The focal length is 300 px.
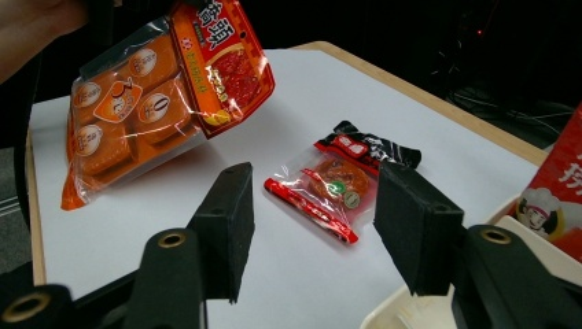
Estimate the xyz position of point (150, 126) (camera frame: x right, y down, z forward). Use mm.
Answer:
(-145, -39, 307)

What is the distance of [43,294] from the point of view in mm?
53

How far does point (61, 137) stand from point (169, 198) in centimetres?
19.8

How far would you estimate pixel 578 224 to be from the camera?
0.205 meters

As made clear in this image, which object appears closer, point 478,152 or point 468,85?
point 478,152

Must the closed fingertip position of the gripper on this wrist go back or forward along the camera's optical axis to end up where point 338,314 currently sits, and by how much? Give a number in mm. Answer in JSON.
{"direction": "forward", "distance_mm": 121}

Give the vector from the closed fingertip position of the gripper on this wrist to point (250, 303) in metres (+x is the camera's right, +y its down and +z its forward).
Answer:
(-0.041, 0.105, 0.127)

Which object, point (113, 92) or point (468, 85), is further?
point (468, 85)

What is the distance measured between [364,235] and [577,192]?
15.9 cm

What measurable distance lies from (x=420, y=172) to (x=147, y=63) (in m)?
0.342

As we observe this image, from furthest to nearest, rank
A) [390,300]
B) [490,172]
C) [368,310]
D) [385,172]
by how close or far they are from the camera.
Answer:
[490,172]
[368,310]
[390,300]
[385,172]

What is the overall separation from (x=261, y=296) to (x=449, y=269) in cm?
19.8

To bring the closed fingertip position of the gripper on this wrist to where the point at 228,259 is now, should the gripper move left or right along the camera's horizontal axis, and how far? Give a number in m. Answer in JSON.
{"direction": "left", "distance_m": 0.023}

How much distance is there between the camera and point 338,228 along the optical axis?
0.278m

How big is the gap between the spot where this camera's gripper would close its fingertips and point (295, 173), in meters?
0.216

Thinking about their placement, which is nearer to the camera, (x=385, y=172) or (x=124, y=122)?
(x=385, y=172)

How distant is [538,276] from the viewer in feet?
0.179

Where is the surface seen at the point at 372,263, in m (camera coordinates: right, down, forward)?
(0.073, 0.089, 0.266)

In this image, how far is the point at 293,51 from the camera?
609mm

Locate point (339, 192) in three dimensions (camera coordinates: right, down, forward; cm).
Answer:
(4.9, 2.8, 30.0)

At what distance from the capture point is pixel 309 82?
51.2 cm

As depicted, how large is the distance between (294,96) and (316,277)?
303mm

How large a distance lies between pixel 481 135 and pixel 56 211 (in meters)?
0.535

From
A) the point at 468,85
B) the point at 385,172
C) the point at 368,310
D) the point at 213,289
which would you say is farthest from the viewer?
the point at 468,85

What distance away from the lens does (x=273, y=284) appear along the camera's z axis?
0.251 meters

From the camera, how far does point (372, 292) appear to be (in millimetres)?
247

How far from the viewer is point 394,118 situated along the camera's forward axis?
0.437m
